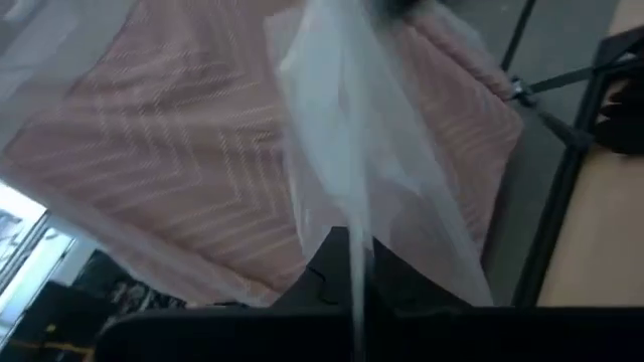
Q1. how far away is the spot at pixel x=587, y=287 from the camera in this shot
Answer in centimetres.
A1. Approx. 37.8 centimetres

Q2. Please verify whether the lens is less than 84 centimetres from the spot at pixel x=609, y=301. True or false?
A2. True

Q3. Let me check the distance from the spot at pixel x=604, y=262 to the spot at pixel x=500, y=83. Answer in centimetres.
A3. Approx. 111.1 centimetres

